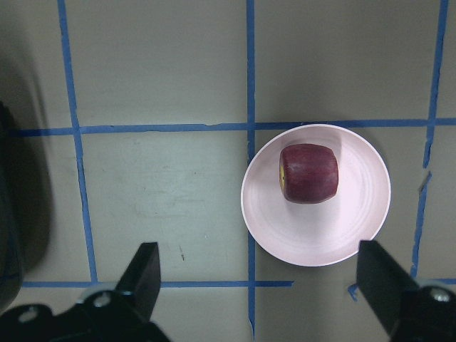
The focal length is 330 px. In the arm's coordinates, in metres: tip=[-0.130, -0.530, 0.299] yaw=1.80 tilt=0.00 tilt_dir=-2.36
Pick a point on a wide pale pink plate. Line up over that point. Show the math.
Wide pale pink plate: pixel (320, 234)
Where the gripper would land: (247, 152)
Error right in the picture ≈ 0.104 m
Error up in the picture ≈ -0.121 m
Picture right, in the arm's axes = (cos(yaw), sin(yaw)) = (cos(1.80), sin(1.80)) = (-0.227, 0.974)
Picture up, in the arm's axes = (-sin(yaw), cos(yaw)) = (-0.974, -0.227)
Move = error right · picture right + error up · picture up = 0.104 · (-0.227, 0.974) + (-0.121) · (-0.974, -0.227) = (0.094, 0.129) m
Target = tip + move = (-0.130, -0.530) + (0.094, 0.129) = (-0.036, -0.401) m
Distance to move = √(0.094² + 0.129²) = 0.160 m
Lined up to begin with (within 0.02 m)? 0.160 ≥ 0.02, so no
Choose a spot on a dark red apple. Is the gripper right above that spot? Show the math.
Dark red apple: pixel (309, 171)
Where the gripper would land: (247, 152)
Error right in the picture ≈ 0.070 m
Error up in the picture ≈ -0.010 m
Picture right, in the arm's axes = (cos(yaw), sin(yaw)) = (cos(1.80), sin(1.80)) = (-0.227, 0.974)
Picture up, in the arm's axes = (-sin(yaw), cos(yaw)) = (-0.974, -0.227)
Move = error right · picture right + error up · picture up = 0.070 · (-0.227, 0.974) + (-0.010) · (-0.974, -0.227) = (-0.006, 0.070) m
Target = tip + move = (-0.130, -0.530) + (-0.006, 0.070) = (-0.136, -0.460) m
Distance to move = √((-0.006)² + 0.070²) = 0.070 m
Lined up (within 0.02 m)? 0.070 ≥ 0.02, so no
